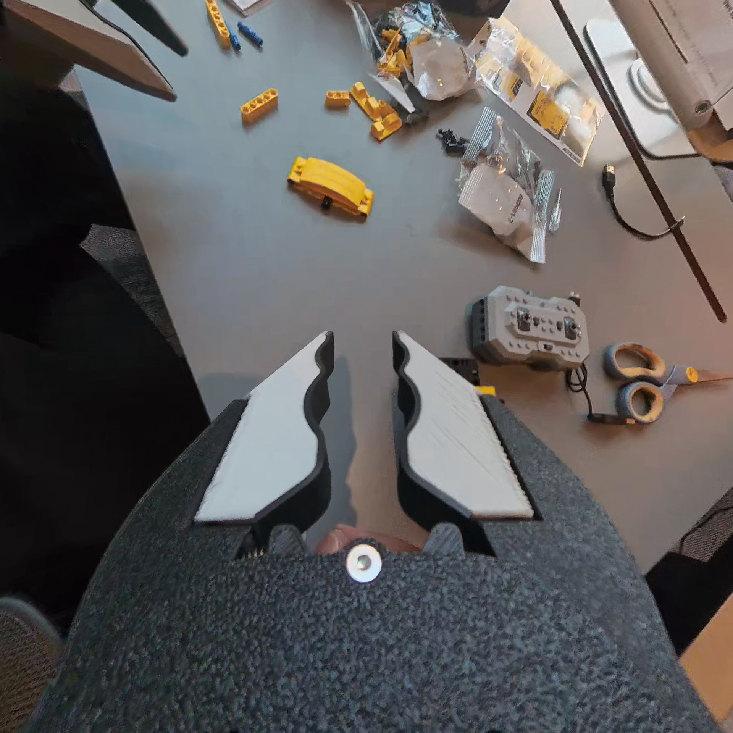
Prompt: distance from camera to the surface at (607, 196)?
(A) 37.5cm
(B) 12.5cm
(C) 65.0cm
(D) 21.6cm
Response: A

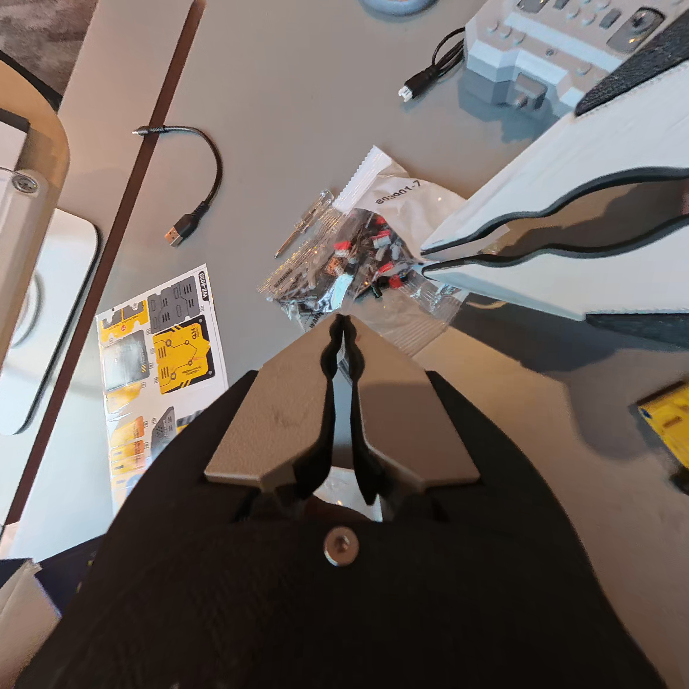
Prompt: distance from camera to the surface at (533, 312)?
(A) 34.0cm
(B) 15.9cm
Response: B

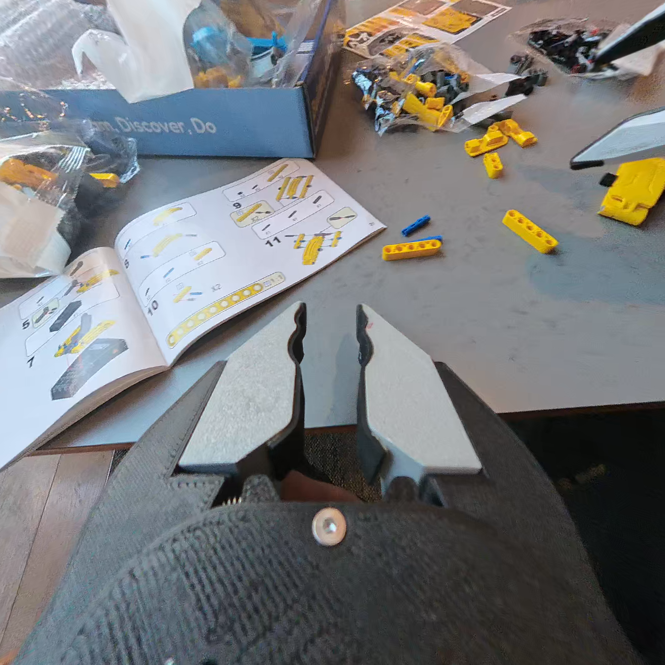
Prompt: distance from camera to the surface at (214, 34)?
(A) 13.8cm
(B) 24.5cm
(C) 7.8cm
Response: B

